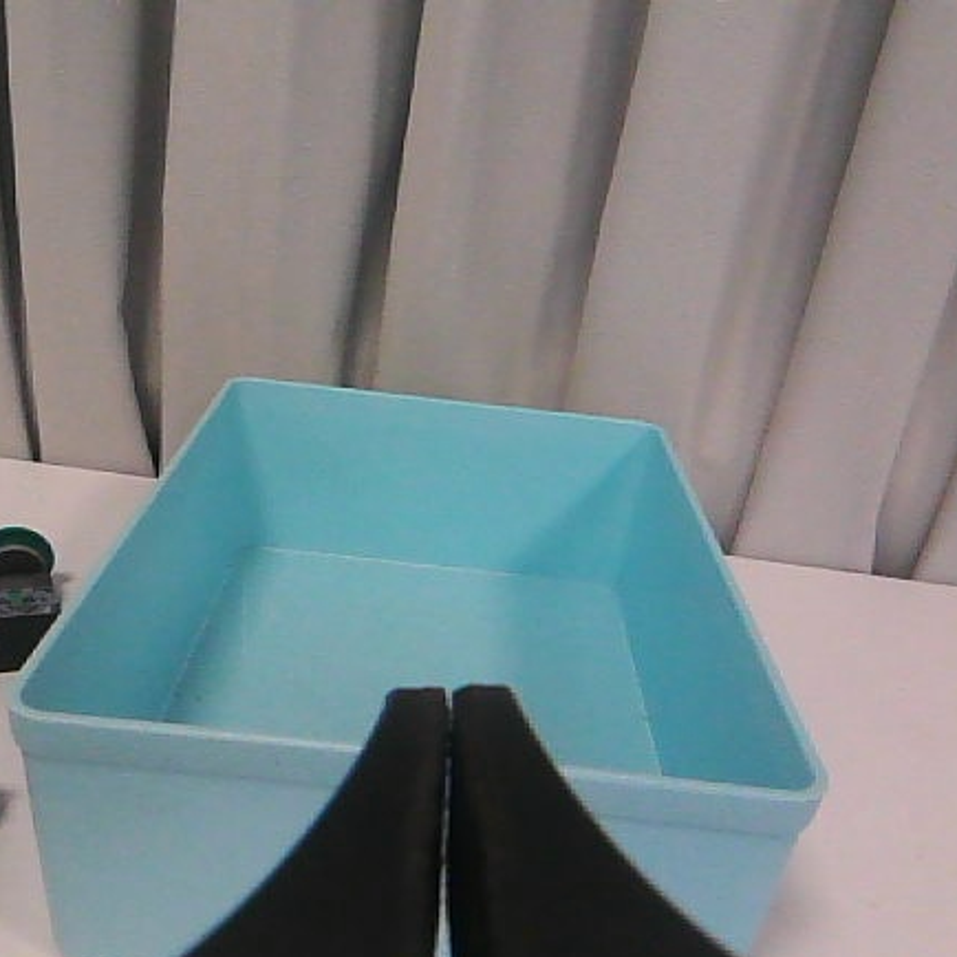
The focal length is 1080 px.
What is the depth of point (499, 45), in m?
0.56
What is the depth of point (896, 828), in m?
0.47
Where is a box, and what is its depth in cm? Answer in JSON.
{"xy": [336, 550], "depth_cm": 61.1}
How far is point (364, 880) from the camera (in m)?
0.08
